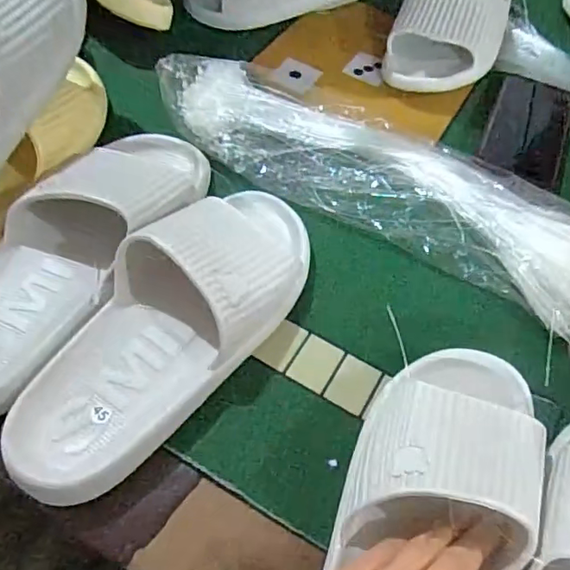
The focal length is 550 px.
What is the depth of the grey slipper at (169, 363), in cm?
37.7
